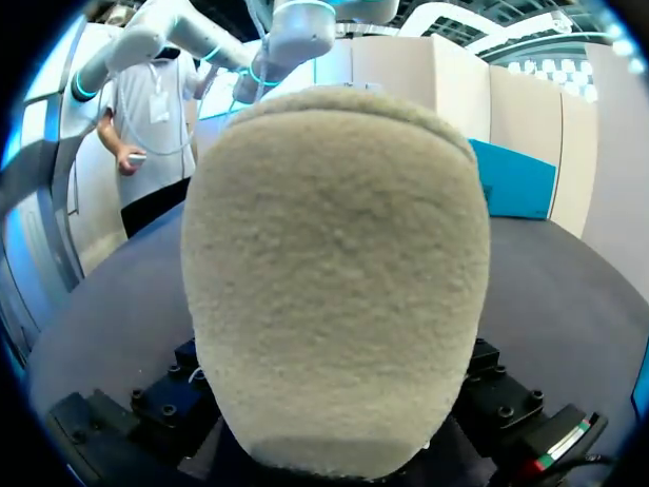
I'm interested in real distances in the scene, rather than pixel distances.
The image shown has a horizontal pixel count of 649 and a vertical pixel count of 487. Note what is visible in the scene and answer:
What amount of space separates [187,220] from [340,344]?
0.154ft

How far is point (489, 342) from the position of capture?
0.114 m

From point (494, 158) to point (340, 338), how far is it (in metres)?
0.426

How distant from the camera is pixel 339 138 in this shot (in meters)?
0.038

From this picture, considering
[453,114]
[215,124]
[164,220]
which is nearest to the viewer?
[164,220]

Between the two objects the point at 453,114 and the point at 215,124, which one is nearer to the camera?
the point at 453,114

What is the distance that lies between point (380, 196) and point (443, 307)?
0.027 meters

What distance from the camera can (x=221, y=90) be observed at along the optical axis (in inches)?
55.72

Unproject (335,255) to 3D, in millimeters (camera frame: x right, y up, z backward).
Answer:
(2, -2, -40)

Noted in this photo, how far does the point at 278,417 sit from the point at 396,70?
1.978 m

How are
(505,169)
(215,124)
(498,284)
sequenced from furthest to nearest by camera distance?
1. (215,124)
2. (505,169)
3. (498,284)

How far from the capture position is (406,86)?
1330 mm

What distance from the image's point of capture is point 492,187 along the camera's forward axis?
0.316 metres

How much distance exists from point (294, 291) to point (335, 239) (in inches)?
0.49

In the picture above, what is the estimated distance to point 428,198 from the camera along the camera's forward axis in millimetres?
38

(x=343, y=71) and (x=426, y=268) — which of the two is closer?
(x=426, y=268)

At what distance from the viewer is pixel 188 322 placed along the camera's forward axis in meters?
0.147

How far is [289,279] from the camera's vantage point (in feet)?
0.135

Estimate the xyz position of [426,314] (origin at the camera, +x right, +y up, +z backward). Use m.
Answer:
(0.021, -0.015, -0.041)

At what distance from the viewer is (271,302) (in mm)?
42

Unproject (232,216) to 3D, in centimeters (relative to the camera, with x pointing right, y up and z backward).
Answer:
(-1.9, 0.6, -4.3)

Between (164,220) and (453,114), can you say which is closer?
(164,220)
